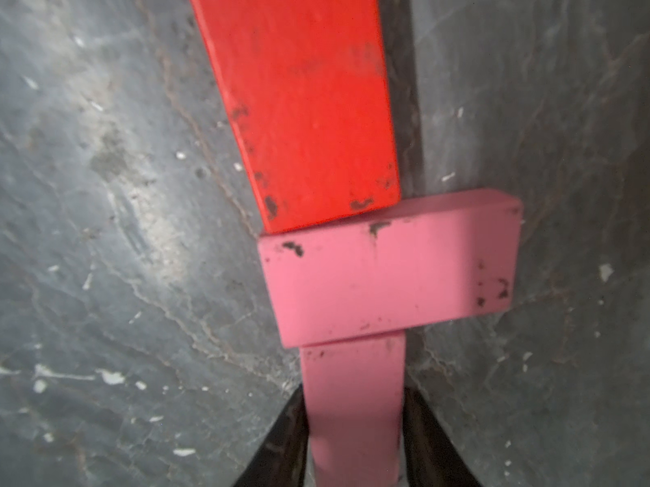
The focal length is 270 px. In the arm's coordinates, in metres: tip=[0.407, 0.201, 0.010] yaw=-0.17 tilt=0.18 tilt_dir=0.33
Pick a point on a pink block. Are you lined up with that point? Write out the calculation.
Pink block: pixel (354, 421)
Going straight down, the gripper lands at: (361, 400)
Gap right in the picture ≈ -0.004 m
Gap up in the picture ≈ 0.008 m (measured parallel to the ground, though from here the point appears below the landing spot)
Picture right, in the arm's axes = (cos(yaw), sin(yaw)) = (cos(-0.17), sin(-0.17)) = (0.986, -0.169)
Picture up, in the arm's axes = (-sin(yaw), cos(yaw)) = (0.169, 0.986)
Move = gap right · picture right + gap up · picture up = -0.004 · (0.986, -0.169) + 0.008 · (0.169, 0.986) = (-0.003, 0.009) m
Target = tip + move = (0.407, 0.201) + (-0.003, 0.009) = (0.404, 0.210) m
Distance to move = √((-0.003)² + 0.009²) = 0.009 m
Lined up (within 0.02 m)? 0.009 < 0.02, so yes
